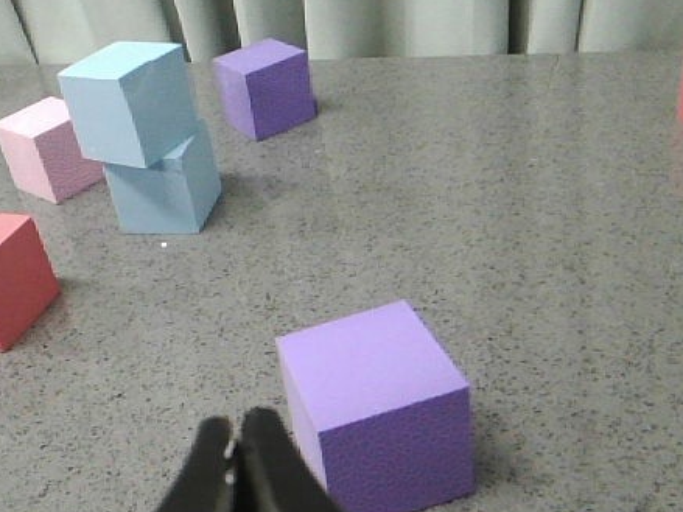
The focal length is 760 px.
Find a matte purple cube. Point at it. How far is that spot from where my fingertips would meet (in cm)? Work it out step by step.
Where the fingertips would meet: pixel (253, 472), depth: about 11.7 cm
Matte purple cube: pixel (378, 397), depth: about 29.3 cm
Ahead = object depth - fingertip depth = 29.3 - 11.7 = 17.6 cm
Right of the fingertips: about 5.3 cm
Down from the fingertips: about 2.0 cm
Distance = sqrt(ahead^2 + right^2 + down^2) = sqrt(17.6^2 + 5.3^2 + 2.0^2) = 18.5 cm
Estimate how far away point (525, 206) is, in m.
0.493
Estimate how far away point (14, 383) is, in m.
0.437
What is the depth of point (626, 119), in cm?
56.1
